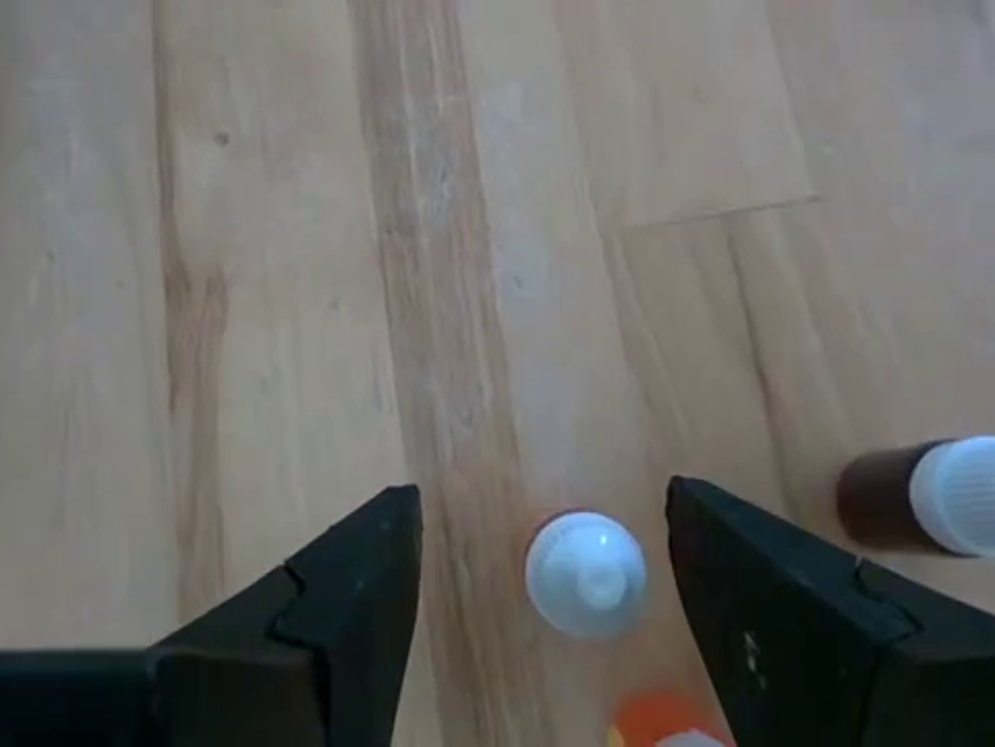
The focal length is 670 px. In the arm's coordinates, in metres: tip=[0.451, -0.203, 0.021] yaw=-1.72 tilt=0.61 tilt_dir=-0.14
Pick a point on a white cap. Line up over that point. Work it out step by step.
White cap: at (587, 569)
Going straight down, the gripper lands at: (531, 509)
Error right in the image ≈ 0.005 m
Error up in the image ≈ -0.010 m
Image right, in the arm's axes = (cos(yaw), sin(yaw)) = (cos(-1.72), sin(-1.72)) = (-0.149, -0.989)
Image up, in the arm's axes = (-sin(yaw), cos(yaw)) = (0.989, -0.149)
Move = error right × image right + error up × image up = 0.005 × (-0.149, -0.989) + (-0.010) × (0.989, -0.149) = (-0.011, -0.003) m
New position = tip + move = (0.451, -0.203) + (-0.011, -0.003) = (0.440, -0.206) m
Distance to move = √((-0.011)² + (-0.003)²) = 0.011 m
Lined up before moving (within 0.02 m)? 0.011 < 0.02, so yes
